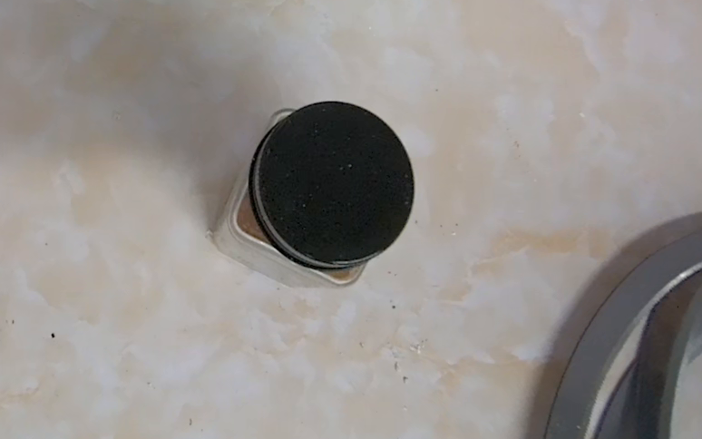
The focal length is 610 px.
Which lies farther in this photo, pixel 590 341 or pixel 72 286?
pixel 590 341

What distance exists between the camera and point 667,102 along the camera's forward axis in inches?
12.90

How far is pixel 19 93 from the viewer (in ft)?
0.778

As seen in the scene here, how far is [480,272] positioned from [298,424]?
0.097m

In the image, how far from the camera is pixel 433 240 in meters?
0.288

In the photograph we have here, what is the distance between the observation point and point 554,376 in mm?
296

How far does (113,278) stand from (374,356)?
11.2cm

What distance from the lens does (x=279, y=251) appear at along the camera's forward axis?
0.172 m

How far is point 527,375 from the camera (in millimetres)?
293

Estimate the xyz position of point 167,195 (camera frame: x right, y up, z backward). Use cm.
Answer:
(-7.8, 0.9, -25.4)

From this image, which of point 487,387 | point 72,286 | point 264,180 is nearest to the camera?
point 264,180

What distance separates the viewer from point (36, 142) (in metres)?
0.238

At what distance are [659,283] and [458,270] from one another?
79mm

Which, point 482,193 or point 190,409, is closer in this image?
point 190,409

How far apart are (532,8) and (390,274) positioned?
0.136 m

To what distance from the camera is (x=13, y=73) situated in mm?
237

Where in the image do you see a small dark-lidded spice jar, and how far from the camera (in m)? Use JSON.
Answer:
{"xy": [326, 186], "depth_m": 0.168}

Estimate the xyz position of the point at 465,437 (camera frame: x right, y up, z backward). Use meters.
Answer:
(0.039, -0.080, -0.283)
